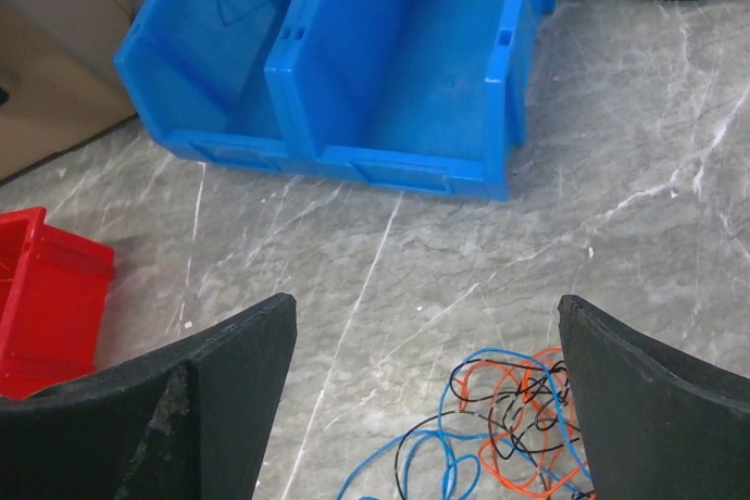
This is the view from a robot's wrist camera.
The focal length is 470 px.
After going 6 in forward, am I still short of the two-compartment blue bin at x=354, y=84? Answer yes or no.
Yes
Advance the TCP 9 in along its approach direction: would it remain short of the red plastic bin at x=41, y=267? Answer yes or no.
No
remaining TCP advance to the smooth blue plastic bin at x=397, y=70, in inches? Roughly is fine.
12
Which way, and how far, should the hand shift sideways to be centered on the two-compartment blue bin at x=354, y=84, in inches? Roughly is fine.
left by 3
